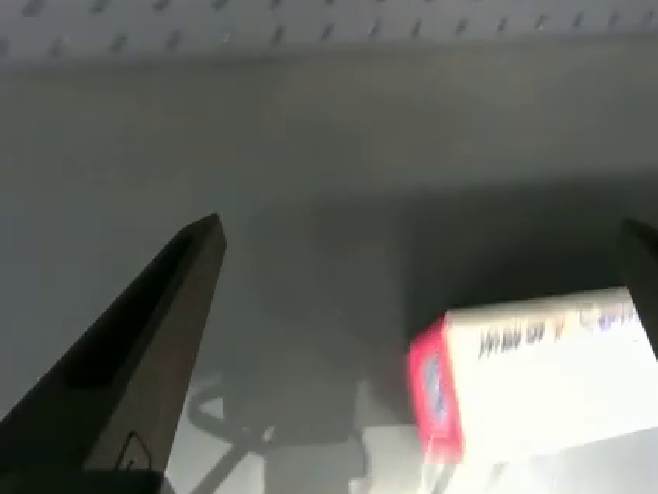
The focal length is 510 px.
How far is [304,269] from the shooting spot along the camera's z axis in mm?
226

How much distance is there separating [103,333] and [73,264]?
146 millimetres

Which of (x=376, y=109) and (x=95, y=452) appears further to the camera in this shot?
(x=376, y=109)

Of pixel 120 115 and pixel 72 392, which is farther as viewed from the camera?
pixel 120 115

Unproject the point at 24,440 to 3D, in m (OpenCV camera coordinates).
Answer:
(-0.041, 0.026, 0.073)

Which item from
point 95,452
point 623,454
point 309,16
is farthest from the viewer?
point 309,16

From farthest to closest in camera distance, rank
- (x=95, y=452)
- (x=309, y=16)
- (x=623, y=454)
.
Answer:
(x=309, y=16)
(x=623, y=454)
(x=95, y=452)

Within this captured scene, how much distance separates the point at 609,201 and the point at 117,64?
25.2cm

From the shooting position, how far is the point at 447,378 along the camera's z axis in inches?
6.40

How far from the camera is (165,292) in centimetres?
10.1

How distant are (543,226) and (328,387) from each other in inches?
5.28

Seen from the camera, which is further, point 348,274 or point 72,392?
point 348,274

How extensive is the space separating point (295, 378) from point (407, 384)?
0.047m

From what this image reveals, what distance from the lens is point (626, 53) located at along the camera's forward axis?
0.289m

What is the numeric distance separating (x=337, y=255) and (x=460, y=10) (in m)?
0.140

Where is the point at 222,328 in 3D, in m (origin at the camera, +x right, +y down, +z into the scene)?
(-0.043, 0.034, 0.214)

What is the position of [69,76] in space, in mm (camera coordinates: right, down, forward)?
(-118, -78, 249)

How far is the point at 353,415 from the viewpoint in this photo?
8.05 inches

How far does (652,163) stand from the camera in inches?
10.33

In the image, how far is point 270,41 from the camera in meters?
0.251

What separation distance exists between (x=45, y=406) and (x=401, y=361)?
158 millimetres

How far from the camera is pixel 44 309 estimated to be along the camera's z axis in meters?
0.214

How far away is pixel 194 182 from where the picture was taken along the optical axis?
0.239 meters
